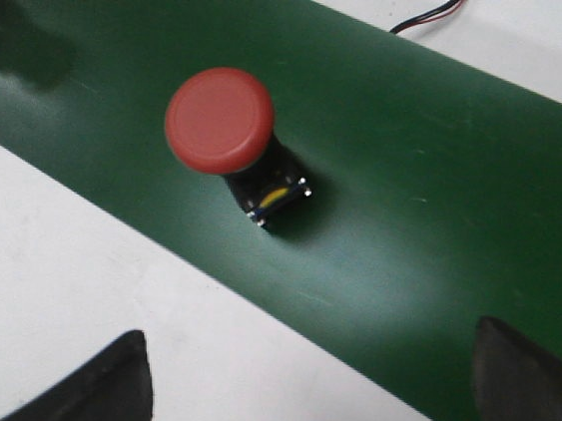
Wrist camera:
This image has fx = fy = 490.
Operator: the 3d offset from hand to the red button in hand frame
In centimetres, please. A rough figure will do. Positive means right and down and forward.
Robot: -3, -5, 6
